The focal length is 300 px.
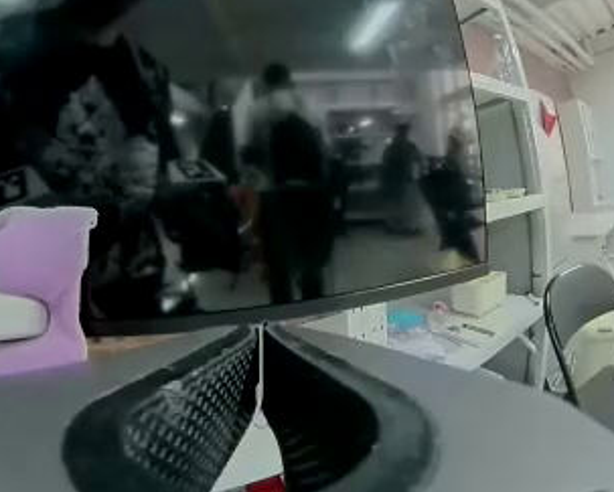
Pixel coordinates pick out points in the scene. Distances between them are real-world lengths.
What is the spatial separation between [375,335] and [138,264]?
25.11 inches

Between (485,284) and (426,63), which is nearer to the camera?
(426,63)

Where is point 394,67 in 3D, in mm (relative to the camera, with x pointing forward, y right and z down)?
(248, 86, -159)

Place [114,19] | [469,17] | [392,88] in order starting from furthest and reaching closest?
[469,17]
[392,88]
[114,19]

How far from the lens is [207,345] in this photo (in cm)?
9.3

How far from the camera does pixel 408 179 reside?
270 millimetres

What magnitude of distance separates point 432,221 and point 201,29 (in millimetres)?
267

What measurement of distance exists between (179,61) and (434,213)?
0.862 feet

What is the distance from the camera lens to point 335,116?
24.0cm

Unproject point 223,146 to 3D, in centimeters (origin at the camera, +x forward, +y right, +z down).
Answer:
(21.7, -6.3, -7.4)

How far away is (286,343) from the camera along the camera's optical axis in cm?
9.8

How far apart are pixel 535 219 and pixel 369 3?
1.50m

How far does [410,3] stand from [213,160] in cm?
25.4

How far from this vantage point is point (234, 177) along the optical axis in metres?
0.22

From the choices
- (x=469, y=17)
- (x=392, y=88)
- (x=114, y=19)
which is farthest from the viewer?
(x=469, y=17)

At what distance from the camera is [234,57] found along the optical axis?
0.21m

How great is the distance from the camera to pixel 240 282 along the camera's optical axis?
0.785 feet

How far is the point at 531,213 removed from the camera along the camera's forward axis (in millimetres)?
1331

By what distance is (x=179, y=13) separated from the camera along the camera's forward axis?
0.607 feet

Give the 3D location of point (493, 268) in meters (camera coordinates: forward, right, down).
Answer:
(1.547, 0.975, 0.148)

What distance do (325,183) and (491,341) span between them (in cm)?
107.7

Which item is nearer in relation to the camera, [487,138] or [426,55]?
[426,55]
